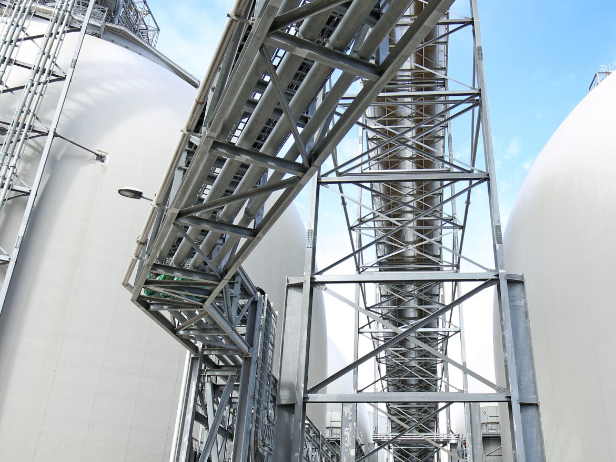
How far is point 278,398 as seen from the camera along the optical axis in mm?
16015

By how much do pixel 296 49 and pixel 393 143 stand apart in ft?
41.7

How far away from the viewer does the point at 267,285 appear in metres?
28.0

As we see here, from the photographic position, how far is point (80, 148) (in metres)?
22.6

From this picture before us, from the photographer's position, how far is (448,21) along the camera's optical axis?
18.8 meters

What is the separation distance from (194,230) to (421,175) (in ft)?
27.2

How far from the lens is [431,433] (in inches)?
1519

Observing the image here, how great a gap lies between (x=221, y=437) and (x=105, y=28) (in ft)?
69.5

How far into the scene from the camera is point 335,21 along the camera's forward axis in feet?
25.4

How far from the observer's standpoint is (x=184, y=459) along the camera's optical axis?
1356cm

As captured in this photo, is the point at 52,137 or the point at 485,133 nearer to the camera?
the point at 485,133

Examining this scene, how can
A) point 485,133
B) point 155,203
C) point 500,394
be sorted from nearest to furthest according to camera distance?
point 155,203 < point 500,394 < point 485,133

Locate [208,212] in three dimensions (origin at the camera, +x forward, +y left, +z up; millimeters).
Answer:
(10860, 1738, 364)

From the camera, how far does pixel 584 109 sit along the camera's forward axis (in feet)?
82.7

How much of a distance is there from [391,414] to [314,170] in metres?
29.7

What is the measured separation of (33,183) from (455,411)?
4551cm

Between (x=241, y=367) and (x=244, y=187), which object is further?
(x=241, y=367)

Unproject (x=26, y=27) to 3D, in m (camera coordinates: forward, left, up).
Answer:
(23.11, 10.59, 7.83)

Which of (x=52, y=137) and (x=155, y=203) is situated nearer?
(x=155, y=203)

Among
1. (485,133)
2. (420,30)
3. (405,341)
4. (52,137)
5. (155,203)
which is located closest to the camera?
(420,30)

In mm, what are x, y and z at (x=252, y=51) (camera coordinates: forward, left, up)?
(7041, 634, 2171)

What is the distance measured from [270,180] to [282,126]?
1.55 meters

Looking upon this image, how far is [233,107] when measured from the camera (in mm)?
8153
